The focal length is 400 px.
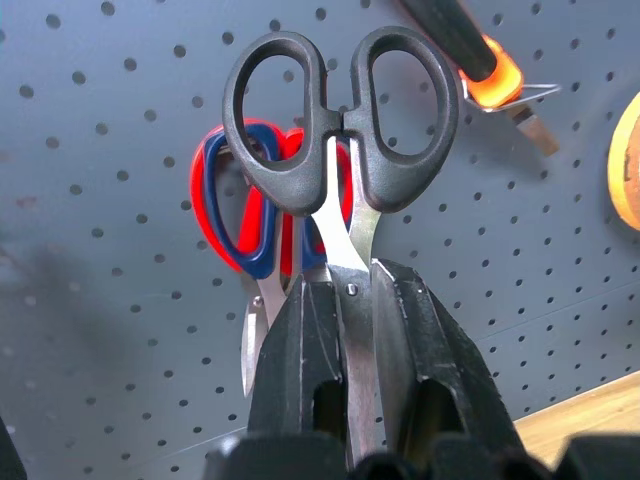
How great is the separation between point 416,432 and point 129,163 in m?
0.192

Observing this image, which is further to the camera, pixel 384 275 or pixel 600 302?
pixel 600 302

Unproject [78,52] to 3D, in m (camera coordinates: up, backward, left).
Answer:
(0.091, -0.186, 0.115)

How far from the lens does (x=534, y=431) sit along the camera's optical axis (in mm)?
312

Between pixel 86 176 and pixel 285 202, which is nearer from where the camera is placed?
pixel 285 202

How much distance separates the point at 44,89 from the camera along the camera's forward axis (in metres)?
0.189

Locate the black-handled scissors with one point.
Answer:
[335, 120]

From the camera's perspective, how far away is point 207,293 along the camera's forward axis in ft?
0.762

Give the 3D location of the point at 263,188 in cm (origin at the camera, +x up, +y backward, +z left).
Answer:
(1.4, -10.2, 1.5)

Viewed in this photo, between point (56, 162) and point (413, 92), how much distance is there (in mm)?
193

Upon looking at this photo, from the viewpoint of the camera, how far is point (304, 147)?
102 mm

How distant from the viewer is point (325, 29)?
0.661ft

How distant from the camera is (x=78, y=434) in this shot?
0.250m

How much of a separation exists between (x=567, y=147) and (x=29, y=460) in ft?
1.311

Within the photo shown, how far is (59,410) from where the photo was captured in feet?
0.793

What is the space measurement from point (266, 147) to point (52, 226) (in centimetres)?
12.3

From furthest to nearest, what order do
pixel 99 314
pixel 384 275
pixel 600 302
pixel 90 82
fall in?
pixel 600 302, pixel 99 314, pixel 90 82, pixel 384 275

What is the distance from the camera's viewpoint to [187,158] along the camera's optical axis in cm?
20.7
